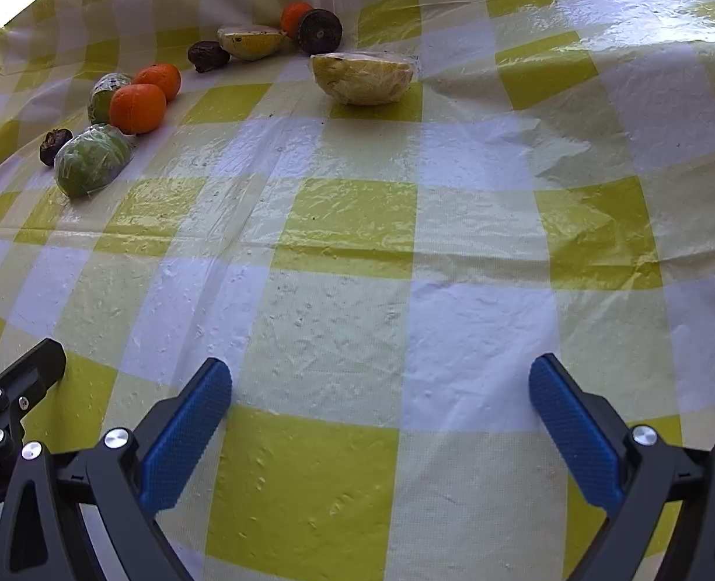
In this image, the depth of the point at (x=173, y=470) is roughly 7.2 cm.
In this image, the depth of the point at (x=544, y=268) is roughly 13.3 cm.
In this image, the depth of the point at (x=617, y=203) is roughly 13.3 cm.
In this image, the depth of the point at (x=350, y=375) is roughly 11.9 cm.
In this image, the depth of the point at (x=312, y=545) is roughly 8.9 cm.
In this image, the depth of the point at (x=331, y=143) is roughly 18.6 cm.
